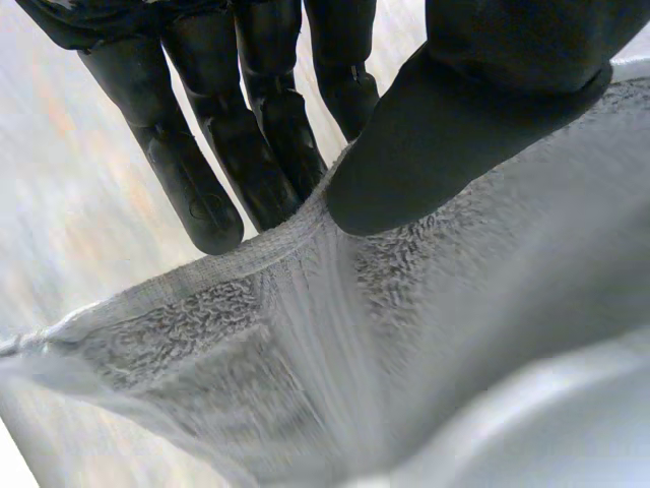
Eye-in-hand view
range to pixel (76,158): 21.0 in
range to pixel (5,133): 20.4 in
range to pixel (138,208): 21.3 in
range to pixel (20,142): 20.6 in
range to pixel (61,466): 20.0 in
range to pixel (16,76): 20.7 in
